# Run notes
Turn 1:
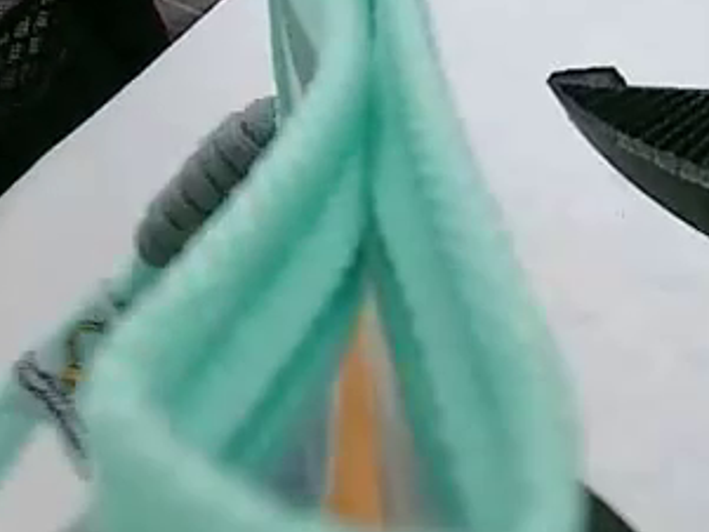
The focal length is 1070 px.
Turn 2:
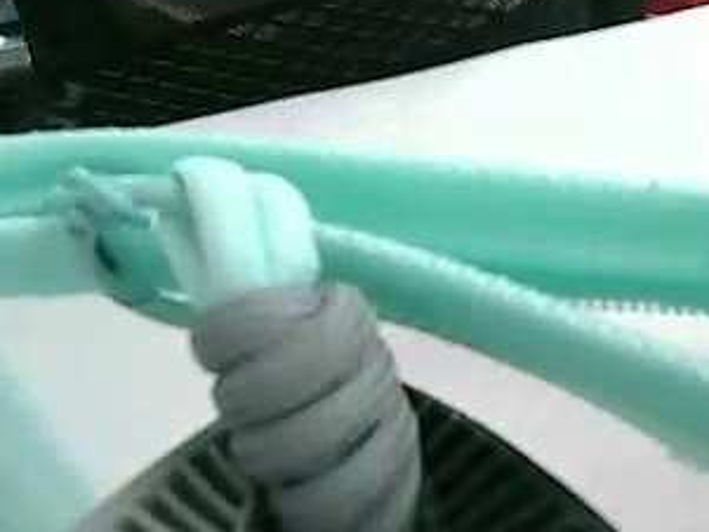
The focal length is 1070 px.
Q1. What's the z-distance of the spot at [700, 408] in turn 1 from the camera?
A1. roughly 35.8 cm

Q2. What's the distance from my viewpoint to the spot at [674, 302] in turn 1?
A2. roughly 37.8 cm

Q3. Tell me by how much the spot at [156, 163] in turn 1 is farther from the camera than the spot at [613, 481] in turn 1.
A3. roughly 11.6 cm

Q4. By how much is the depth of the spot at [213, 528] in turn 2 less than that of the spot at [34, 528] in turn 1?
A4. 29.2 cm

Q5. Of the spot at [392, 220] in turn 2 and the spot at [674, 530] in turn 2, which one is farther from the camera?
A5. the spot at [674, 530] in turn 2

